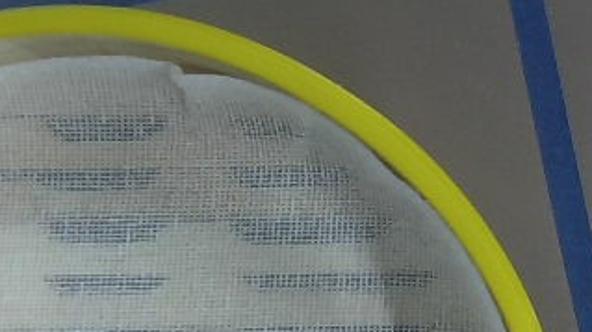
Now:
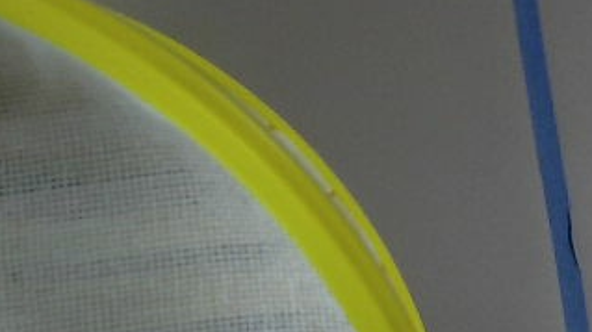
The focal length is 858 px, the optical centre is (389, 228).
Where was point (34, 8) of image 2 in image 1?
moved
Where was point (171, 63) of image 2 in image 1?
moved
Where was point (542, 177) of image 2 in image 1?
out of view
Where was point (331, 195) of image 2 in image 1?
moved
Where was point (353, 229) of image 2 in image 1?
moved
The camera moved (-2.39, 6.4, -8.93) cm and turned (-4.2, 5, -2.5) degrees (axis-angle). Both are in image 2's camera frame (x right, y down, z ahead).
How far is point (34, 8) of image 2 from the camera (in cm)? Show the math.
Match in image 1: it moved, so can't triangulate
Depth ≈ 12.2 cm
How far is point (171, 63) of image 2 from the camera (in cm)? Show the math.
Match in image 1: it moved, so can't triangulate
Depth ≈ 12.8 cm
